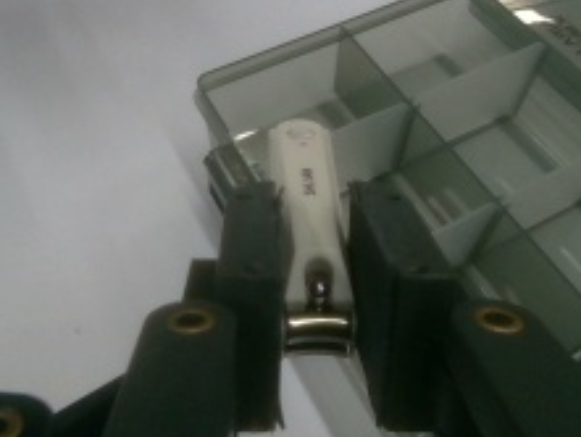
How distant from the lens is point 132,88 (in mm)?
263

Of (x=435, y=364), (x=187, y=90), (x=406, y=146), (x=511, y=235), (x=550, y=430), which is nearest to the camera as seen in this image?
(x=550, y=430)

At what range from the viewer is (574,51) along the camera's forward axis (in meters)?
0.273

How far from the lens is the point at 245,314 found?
7.6 centimetres

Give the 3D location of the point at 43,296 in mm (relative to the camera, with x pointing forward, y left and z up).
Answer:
(211, 92, -29)

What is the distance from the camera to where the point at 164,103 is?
258 millimetres

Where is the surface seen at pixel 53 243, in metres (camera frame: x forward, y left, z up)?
(0.221, 0.093, -0.010)

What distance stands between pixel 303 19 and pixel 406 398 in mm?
243

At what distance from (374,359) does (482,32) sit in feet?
0.673

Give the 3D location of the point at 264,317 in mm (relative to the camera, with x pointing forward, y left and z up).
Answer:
(76, 4, -13)

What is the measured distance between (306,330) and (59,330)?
146 mm

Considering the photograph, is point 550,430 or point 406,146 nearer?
point 550,430

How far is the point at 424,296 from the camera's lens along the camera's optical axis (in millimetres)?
75

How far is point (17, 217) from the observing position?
0.228 meters

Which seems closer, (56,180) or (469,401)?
(469,401)

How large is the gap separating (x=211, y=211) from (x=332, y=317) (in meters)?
0.146

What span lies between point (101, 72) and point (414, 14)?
14.6 cm

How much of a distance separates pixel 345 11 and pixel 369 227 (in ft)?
0.753

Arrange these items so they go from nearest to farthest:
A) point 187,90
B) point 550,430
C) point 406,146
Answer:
point 550,430 < point 406,146 < point 187,90

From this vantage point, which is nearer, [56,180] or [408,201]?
[408,201]

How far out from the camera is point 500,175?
9.41 inches

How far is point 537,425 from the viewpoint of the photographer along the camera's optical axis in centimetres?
5.5

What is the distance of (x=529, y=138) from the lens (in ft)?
0.818
